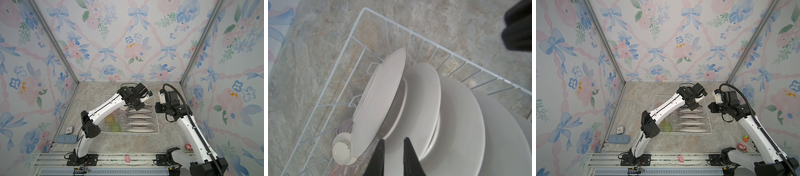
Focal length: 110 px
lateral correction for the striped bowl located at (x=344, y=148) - left
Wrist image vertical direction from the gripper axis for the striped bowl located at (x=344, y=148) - down
